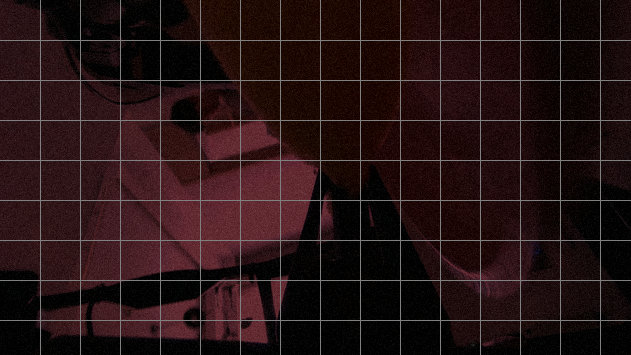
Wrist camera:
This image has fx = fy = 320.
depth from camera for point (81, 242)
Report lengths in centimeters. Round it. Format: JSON {"value_cm": 219}
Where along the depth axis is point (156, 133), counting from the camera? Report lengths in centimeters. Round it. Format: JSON {"value_cm": 326}
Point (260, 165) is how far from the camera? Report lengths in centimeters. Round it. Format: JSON {"value_cm": 382}
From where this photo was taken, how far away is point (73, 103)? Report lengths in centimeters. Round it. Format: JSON {"value_cm": 227}
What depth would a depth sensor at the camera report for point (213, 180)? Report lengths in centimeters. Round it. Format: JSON {"value_cm": 380}
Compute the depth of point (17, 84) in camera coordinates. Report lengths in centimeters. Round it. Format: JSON {"value_cm": 184}
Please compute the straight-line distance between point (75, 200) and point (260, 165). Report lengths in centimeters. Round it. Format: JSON {"value_cm": 195}
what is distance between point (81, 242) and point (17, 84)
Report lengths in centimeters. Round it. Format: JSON {"value_cm": 106}
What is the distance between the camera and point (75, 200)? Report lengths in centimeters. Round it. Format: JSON {"value_cm": 217}
